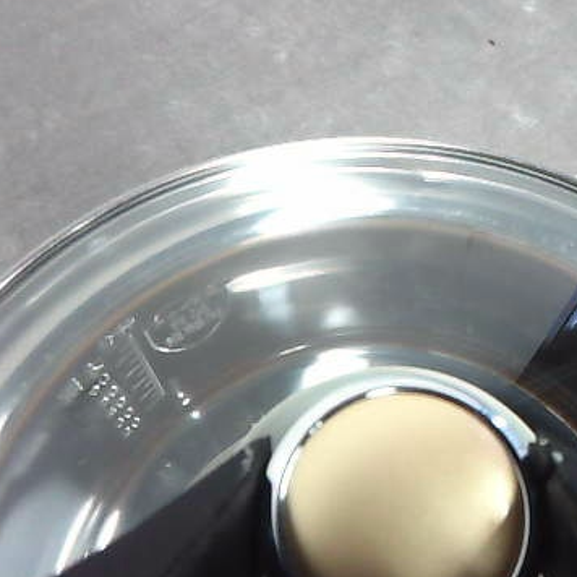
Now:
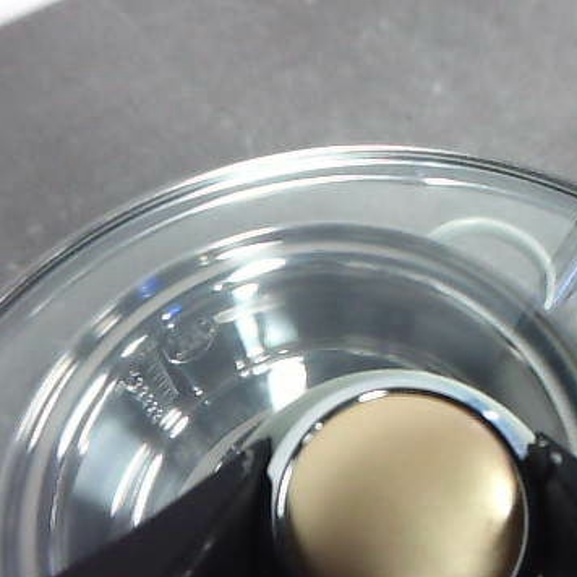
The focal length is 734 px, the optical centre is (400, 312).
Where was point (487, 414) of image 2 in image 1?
moved
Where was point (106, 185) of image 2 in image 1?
[94, 100]
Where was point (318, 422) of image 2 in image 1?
moved
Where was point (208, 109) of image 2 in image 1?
[233, 12]
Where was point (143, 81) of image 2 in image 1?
out of view
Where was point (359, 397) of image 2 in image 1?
moved
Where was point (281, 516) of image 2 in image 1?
moved
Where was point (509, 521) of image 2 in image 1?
moved
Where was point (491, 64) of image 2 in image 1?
out of view
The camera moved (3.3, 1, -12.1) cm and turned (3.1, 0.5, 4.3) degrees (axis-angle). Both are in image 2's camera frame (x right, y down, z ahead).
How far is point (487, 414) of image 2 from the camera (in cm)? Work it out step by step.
Same point in image 1: it moved, so can't triangulate
Depth by eye ≈ 11.3 cm
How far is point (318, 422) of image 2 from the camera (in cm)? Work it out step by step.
Same point in image 1: it moved, so can't triangulate
Depth by eye ≈ 11.2 cm
